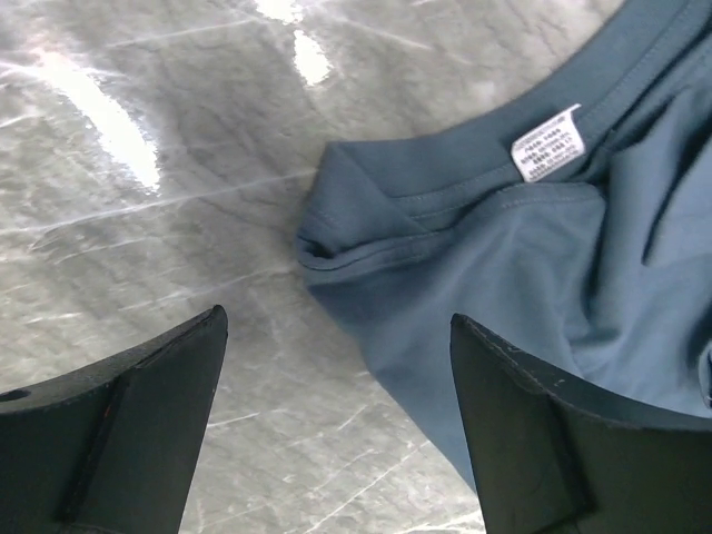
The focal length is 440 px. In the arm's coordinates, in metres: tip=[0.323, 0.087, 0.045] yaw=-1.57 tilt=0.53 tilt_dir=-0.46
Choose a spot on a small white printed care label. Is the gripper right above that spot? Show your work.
Small white printed care label: at (542, 150)
Going straight down, the gripper lands at: (322, 286)
Gap right in the picture ≈ 0.088 m
Gap up in the picture ≈ 0.051 m
Picture right, in the arm's axes = (cos(yaw), sin(yaw)) = (cos(-1.57), sin(-1.57)) = (0.001, -1.000)
Picture up, in the arm's axes = (-sin(yaw), cos(yaw)) = (1.000, 0.001)
Move = gap right * picture right + gap up * picture up = 0.088 * (0.001, -1.000) + 0.051 * (1.000, 0.001) = (0.051, -0.088) m
Goal = tip + move = (0.323, 0.087) + (0.051, -0.088) = (0.374, -0.001) m
Length of the move = sqrt(0.051^2 + (-0.088)^2) = 0.102 m
Lined up (within 0.02 m)? 0.102 >= 0.02, so no
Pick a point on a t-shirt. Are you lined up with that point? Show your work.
T-shirt: at (580, 260)
Going straight down, the gripper lands at: (322, 286)
Gap right in the picture ≈ 0.118 m
Gap up in the picture ≈ 0.002 m
Picture right, in the arm's axes = (cos(yaw), sin(yaw)) = (cos(-1.57), sin(-1.57)) = (0.001, -1.000)
Picture up, in the arm's axes = (-sin(yaw), cos(yaw)) = (1.000, 0.001)
Move = gap right * picture right + gap up * picture up = 0.118 * (0.001, -1.000) + 0.002 * (1.000, 0.001) = (0.002, -0.118) m
Goal = tip + move = (0.323, 0.087) + (0.002, -0.118) = (0.325, -0.031) m
Length of the move = sqrt(0.002^2 + (-0.118)^2) = 0.118 m
Lined up (within 0.02 m)? 0.118 >= 0.02, so no
